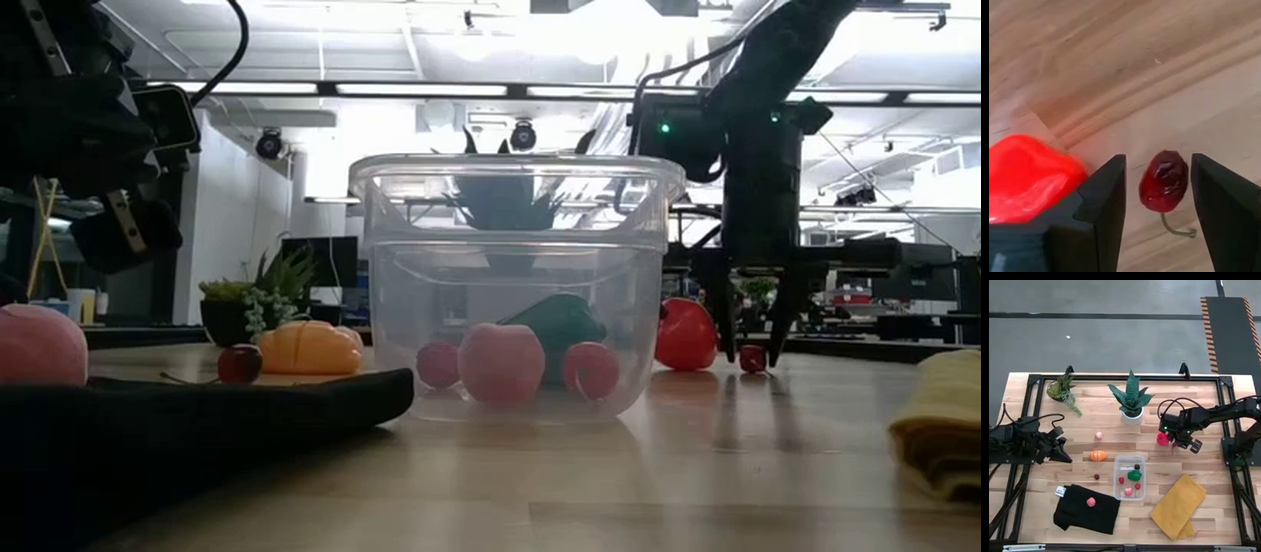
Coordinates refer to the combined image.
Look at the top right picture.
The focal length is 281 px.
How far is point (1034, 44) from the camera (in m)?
0.10
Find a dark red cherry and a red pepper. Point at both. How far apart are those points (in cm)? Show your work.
Dark red cherry: at (1163, 181), depth: about 10.6 cm
Red pepper: at (1003, 181), depth: about 8.5 cm
Difference across the image: about 5.1 cm
Depth difference = 10.6 - 8.5 = 2.1 cm
Straight-line distance = sqrt(difference across the image^2 + depth difference^2) = sqrt(5.1^2 + 2.1^2) = 5.5 cm
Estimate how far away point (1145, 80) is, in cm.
10.7
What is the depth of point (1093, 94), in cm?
10.9
